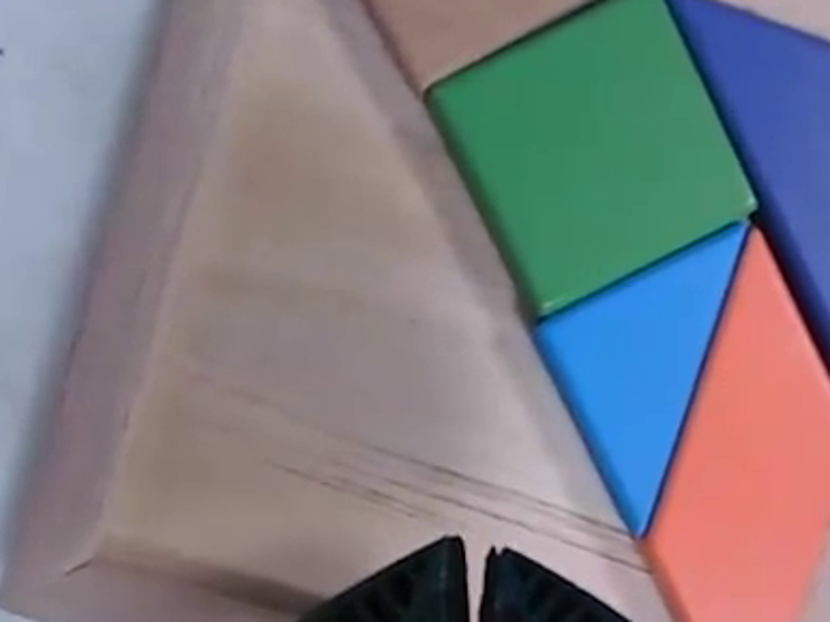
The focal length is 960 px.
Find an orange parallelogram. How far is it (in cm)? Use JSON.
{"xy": [749, 490], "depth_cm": 13.8}
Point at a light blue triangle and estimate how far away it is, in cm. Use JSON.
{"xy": [642, 359], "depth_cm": 13.5}
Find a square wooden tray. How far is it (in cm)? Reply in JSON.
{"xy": [236, 447], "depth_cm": 14.0}
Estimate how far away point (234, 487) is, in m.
0.14
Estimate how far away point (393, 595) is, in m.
0.12
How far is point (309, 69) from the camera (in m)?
0.14
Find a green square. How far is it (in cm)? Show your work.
Position in the image: (588, 146)
Edge pixels: (537, 33), (653, 265)
Size in the image = √((653 − 537)² + (265 − 33)²) = 259 px
Actual size ≈ 3.5 cm
Depth = focal length × actual size / size in the image = 960 × 3.5 / 259 = 13.0 cm
